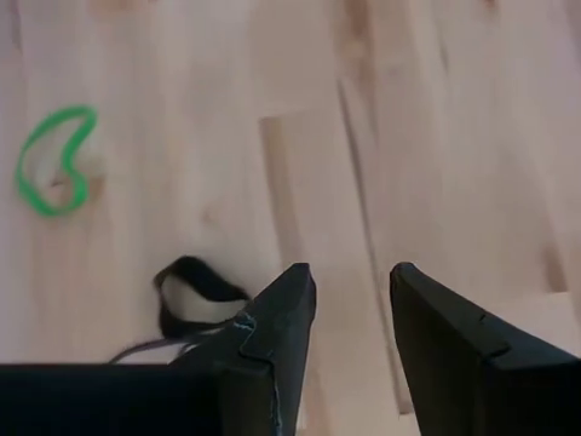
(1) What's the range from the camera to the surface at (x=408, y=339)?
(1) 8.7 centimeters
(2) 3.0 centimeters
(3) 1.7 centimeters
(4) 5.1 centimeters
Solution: 1
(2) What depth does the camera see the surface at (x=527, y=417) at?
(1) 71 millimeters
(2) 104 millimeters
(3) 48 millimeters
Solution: 3
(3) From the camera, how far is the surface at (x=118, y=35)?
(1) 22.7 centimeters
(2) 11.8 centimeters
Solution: 1
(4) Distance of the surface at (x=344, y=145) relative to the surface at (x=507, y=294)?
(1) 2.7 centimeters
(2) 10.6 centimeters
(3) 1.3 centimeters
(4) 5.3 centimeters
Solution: 2
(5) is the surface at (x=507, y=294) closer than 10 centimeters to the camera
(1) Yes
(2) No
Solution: 2
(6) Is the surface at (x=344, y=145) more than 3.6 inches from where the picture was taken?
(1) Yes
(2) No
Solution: 1
